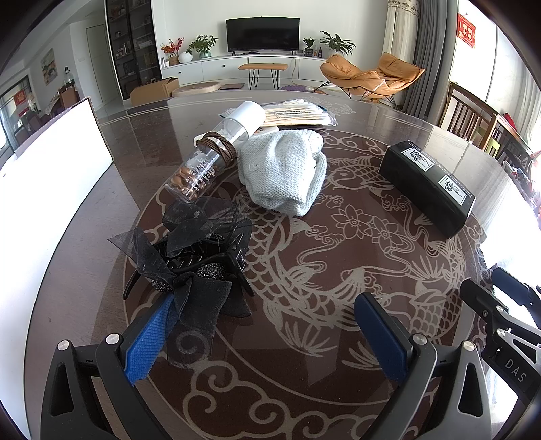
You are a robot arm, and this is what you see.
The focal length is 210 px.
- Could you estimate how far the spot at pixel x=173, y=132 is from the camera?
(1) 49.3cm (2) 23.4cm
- (2) 23.4cm
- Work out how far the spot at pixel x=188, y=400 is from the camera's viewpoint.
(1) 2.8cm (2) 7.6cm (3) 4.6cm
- (2) 7.6cm
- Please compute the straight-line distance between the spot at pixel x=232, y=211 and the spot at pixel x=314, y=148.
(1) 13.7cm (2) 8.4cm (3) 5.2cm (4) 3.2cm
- (2) 8.4cm
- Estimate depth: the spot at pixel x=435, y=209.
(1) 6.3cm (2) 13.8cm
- (2) 13.8cm
